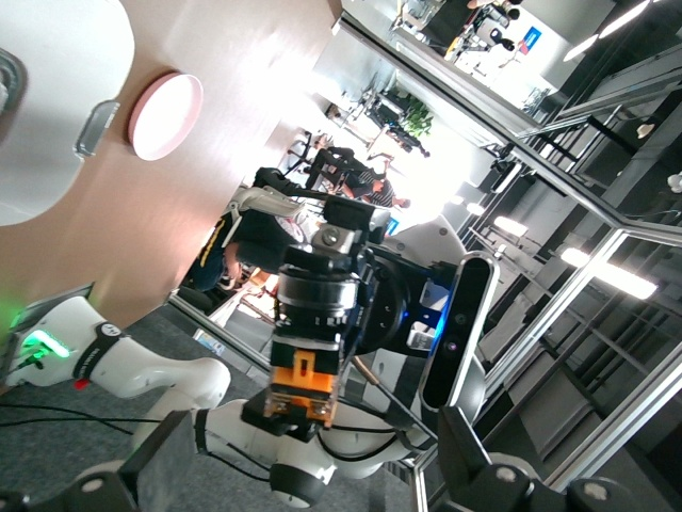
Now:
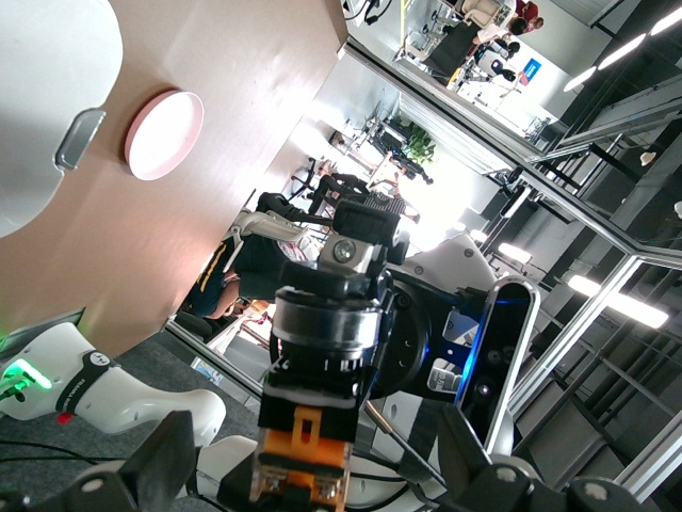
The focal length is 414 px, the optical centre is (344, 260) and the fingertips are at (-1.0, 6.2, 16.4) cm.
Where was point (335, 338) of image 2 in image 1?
[323, 302]
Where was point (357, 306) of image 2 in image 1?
[339, 278]
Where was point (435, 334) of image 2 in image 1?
[413, 301]
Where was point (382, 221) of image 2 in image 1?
[361, 211]
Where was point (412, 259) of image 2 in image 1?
[395, 237]
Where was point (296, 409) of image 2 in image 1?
[296, 352]
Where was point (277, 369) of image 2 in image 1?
[282, 324]
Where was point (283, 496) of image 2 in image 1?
[288, 414]
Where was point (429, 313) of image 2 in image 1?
[408, 283]
